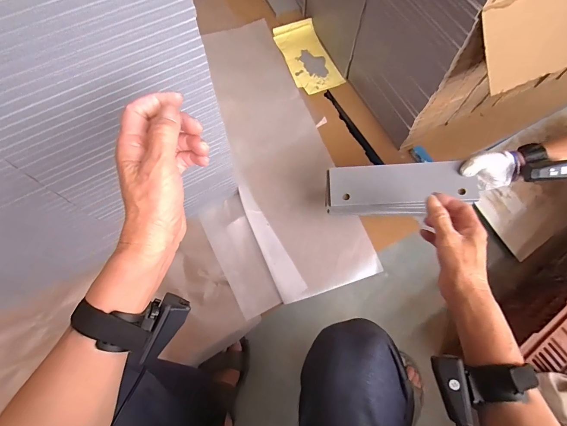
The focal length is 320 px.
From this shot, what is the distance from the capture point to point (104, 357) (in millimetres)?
273

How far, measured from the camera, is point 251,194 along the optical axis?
2.483ft

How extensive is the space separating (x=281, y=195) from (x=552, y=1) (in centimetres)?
59.0

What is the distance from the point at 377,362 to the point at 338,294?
400 millimetres

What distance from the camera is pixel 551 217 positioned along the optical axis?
3.066 ft

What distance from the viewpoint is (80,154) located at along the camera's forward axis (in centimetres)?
42.7

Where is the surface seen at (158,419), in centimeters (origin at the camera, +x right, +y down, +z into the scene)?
(-16.0, 26.4, 40.3)

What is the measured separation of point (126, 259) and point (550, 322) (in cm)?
73.4

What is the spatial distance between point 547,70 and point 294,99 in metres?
0.54

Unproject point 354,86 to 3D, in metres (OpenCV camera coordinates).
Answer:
(0.199, -0.354, 0.881)

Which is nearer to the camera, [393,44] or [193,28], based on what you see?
[193,28]

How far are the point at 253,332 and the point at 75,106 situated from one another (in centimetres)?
60.9

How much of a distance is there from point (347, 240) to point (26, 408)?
0.61 m

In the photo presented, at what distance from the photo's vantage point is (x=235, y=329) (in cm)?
63.5

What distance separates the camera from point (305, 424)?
37.9cm

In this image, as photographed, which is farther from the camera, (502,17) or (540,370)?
(540,370)

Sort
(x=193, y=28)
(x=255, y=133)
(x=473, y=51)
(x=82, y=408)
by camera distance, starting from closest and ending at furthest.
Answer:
(x=82, y=408) → (x=193, y=28) → (x=473, y=51) → (x=255, y=133)

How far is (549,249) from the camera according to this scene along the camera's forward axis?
87.6 cm

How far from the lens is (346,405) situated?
13.96 inches

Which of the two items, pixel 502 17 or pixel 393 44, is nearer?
pixel 502 17

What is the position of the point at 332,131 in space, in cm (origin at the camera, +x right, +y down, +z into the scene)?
(13.1, -21.5, 83.4)

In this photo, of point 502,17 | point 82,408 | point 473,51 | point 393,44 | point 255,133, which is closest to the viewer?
point 82,408

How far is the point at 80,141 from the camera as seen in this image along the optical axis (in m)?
0.41
